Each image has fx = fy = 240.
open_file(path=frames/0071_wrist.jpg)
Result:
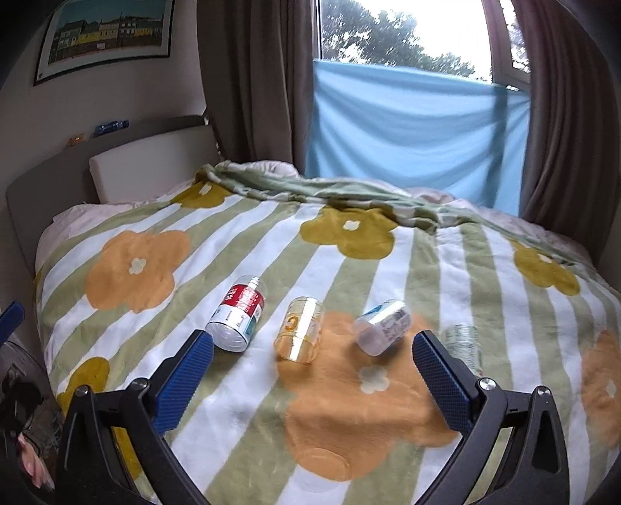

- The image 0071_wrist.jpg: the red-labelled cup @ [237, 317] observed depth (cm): 32
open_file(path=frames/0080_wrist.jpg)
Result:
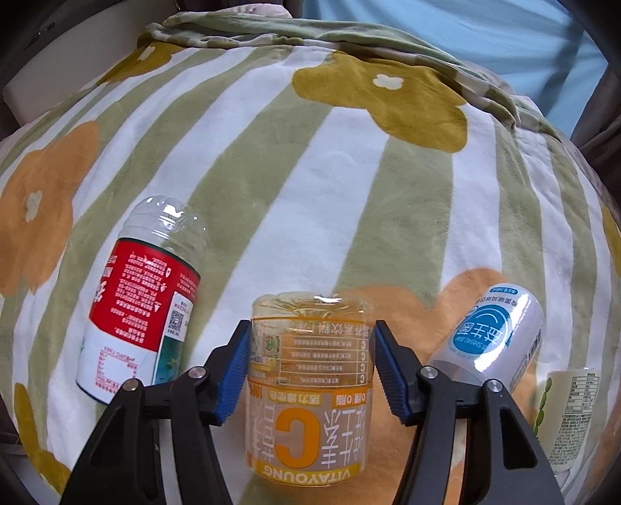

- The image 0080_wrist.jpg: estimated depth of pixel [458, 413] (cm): 6
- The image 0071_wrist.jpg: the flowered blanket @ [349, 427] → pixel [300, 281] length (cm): 29
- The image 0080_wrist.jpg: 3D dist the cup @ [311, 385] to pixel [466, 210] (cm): 21
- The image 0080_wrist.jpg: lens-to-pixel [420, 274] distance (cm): 16
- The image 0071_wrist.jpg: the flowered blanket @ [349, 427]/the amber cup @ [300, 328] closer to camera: flowered blanket
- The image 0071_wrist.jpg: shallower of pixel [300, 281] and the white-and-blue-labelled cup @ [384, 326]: white-and-blue-labelled cup @ [384, 326]
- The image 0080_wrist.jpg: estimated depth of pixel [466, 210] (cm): 19
